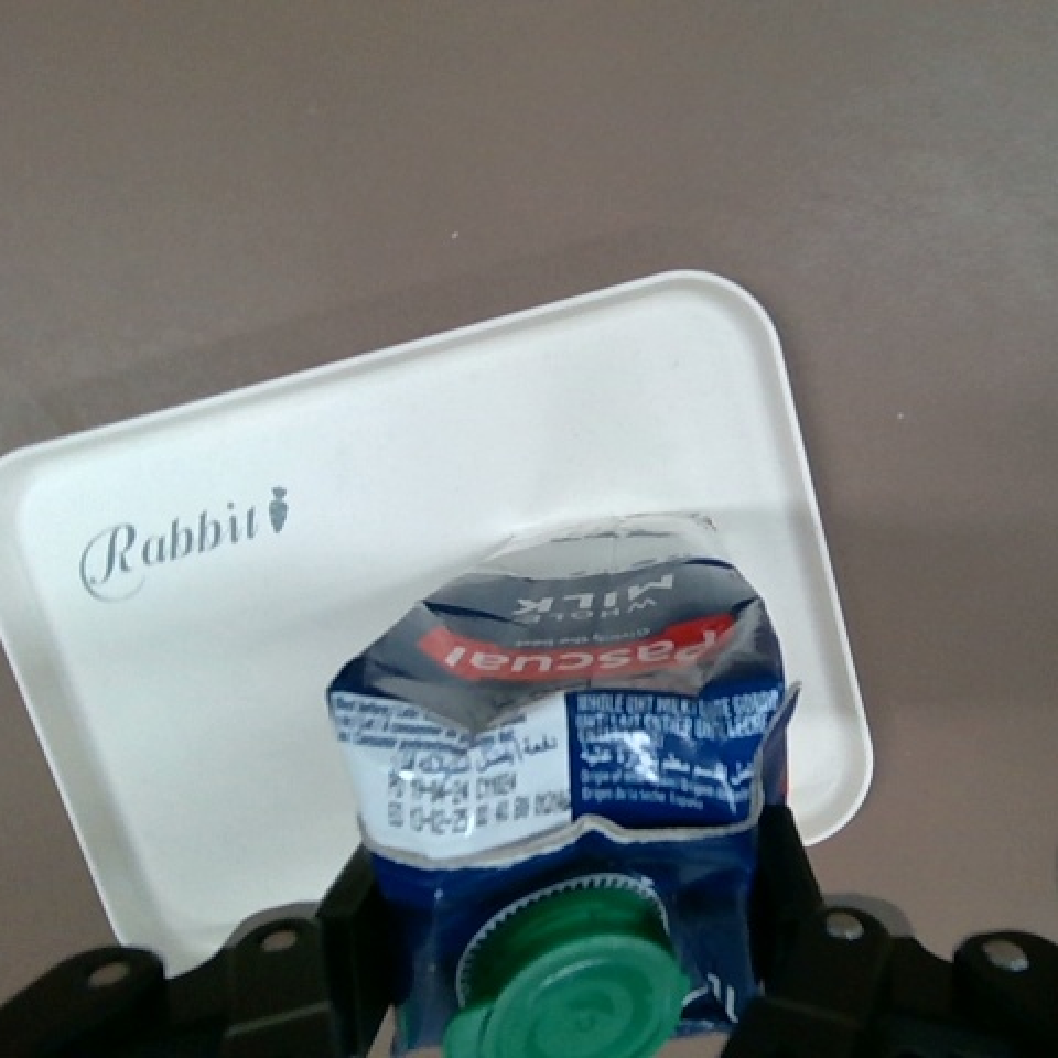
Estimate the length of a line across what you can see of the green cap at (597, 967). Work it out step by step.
True size ≈ 2.9 cm
Edge pixels: (470, 967), (679, 967)
Size in pixels = 679 - 470 = 209 px
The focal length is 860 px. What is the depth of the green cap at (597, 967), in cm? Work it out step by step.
Distance = focal length · true size / size in pixels = 860 · 2.9 / 209 = 11.9 cm
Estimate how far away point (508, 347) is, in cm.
30.2
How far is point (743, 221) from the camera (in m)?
0.30
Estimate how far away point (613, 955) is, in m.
0.11
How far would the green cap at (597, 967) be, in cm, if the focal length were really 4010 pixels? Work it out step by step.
Distance = focal length · true size / size in pixels = 4010 · 2.9 / 209 = 55.6 cm
